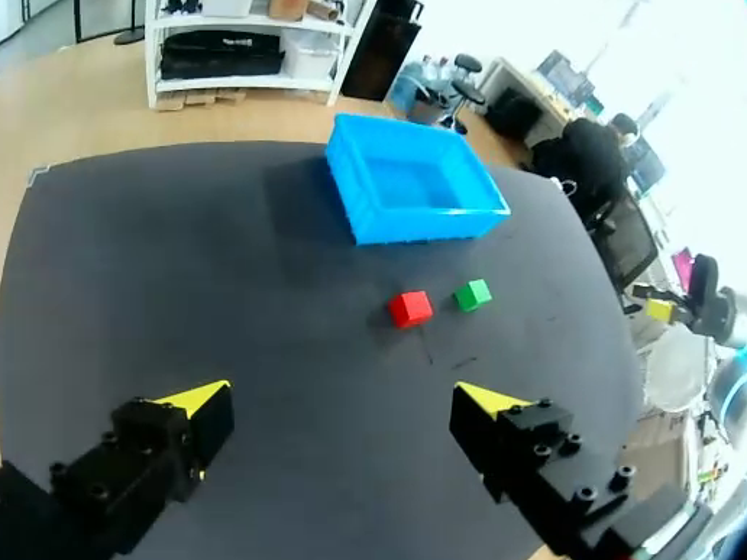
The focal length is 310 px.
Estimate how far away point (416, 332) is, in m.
0.326
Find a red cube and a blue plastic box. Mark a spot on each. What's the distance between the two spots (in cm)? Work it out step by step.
Red cube: pixel (408, 308), depth ≈ 30.4 cm
Blue plastic box: pixel (411, 183), depth ≈ 43.6 cm
Gap across the image ≈ 17.8 cm
Depth gap = 43.6 − 30.4 = 13.2 cm
Straight-line distance = √(gap across the image² + depth gap²) = √(17.8² + 13.2²) = 22.2 cm
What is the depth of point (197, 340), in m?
0.253
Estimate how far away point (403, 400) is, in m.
0.285
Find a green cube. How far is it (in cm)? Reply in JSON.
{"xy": [474, 294], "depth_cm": 34.0}
